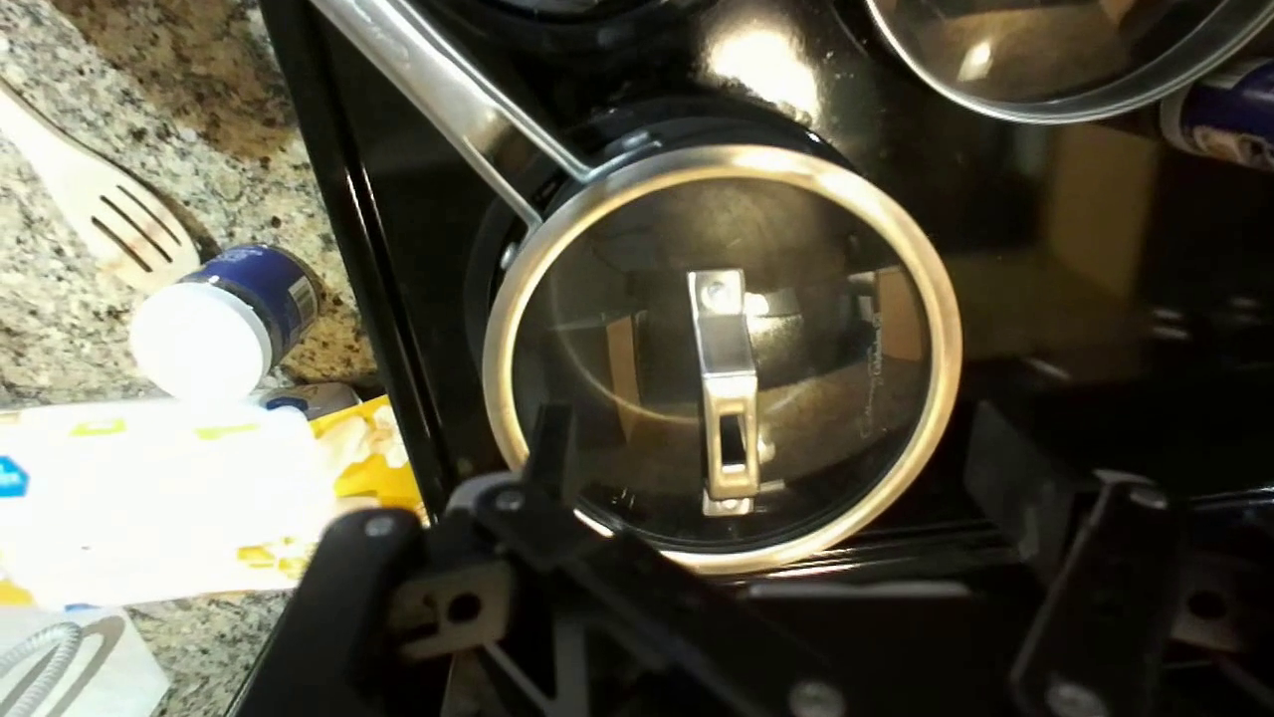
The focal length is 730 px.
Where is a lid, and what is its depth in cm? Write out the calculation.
Location: (196, 337)
Opposite edges: (130, 342), (269, 342)
Size in the image = 269 − 130 = 139 px
Physical size ≈ 6.9 cm
Depth = focal length × physical size / size in the image = 730 × 6.9 / 139 = 36.2 cm
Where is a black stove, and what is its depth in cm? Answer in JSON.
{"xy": [1099, 232], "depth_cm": 39.6}
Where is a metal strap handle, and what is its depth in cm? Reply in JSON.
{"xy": [475, 116], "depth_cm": 24.9}
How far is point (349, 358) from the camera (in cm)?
46.6
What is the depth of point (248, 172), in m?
0.414
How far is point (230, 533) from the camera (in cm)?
45.3
